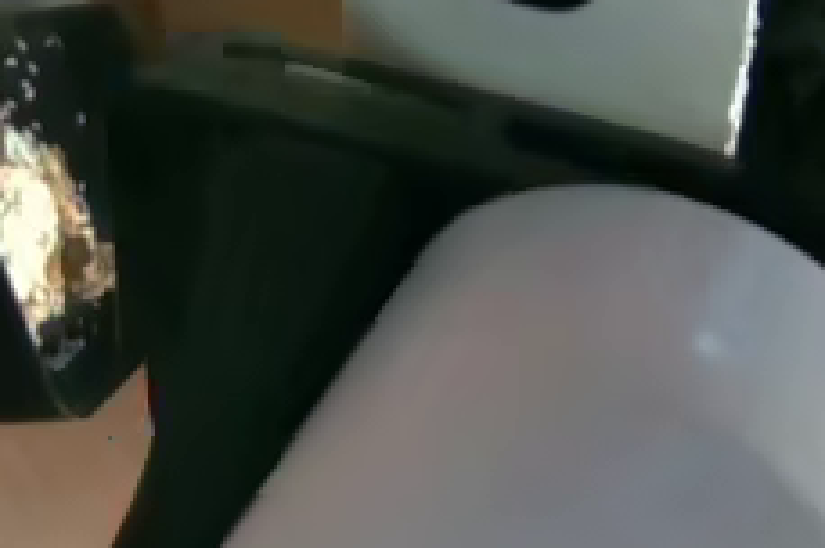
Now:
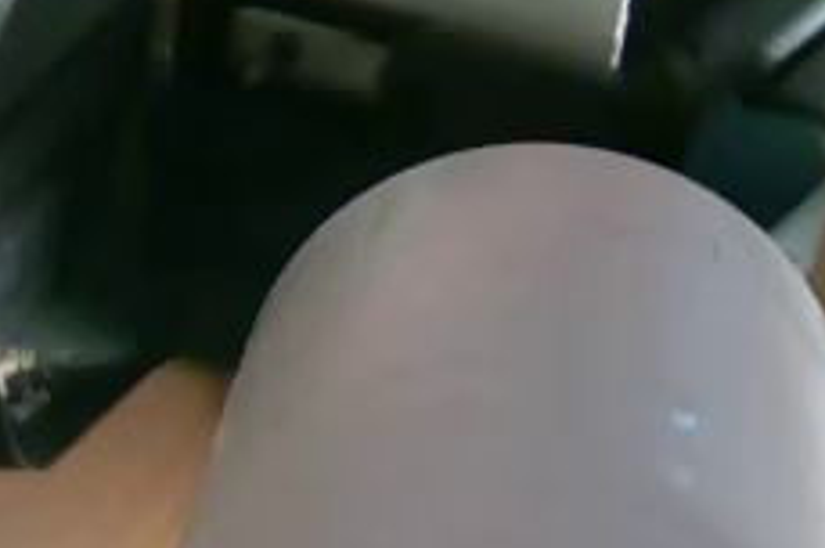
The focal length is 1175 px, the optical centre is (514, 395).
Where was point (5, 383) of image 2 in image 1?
[38, 332]
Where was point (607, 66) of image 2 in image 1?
moved
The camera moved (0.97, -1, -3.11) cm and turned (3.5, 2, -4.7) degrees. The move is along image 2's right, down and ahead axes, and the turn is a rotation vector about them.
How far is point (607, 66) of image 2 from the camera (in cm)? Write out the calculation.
Match in image 1: it moved, so can't triangulate
Depth ≈ 19.1 cm
